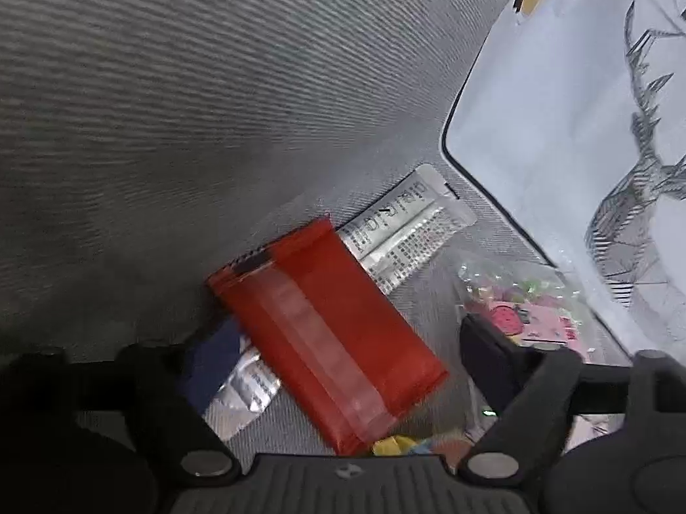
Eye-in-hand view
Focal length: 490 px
The true length of the red packet at pixel x=349, y=359, not its pixel size, is 77mm.
Measured from the camera, the red packet at pixel x=349, y=359 is 162mm away.
